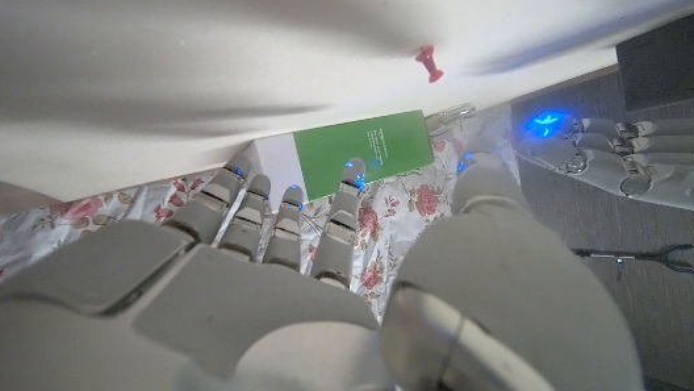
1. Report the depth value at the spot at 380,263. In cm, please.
Around 70.9 centimeters.
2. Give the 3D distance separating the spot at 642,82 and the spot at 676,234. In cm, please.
Estimated: 215.9 centimeters.
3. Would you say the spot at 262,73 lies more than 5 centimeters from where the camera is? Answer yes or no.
yes
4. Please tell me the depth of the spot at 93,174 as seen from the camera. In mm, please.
195 millimeters, roughly.
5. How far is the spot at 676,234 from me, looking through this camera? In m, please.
Its depth is about 1.734 meters.
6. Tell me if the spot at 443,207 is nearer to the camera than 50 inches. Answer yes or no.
yes
